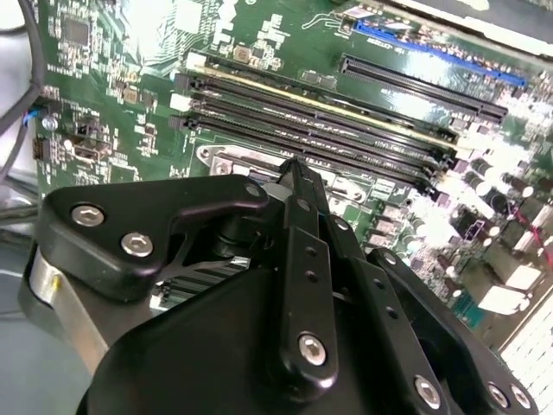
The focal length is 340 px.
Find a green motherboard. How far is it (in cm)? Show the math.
Position in the image: (164, 88)
Edge pixels: (46, 54), (547, 186)
Size in pixels = √((547 - 46)² + (186 - 54)²) = 518 px
Physical size ≈ 28.8 cm
Distance = focal length × physical size / size in pixels = 340 × 28.8 / 518 = 18.9 cm
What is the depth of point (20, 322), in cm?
20.7
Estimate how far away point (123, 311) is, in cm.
7.1
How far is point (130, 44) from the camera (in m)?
0.173
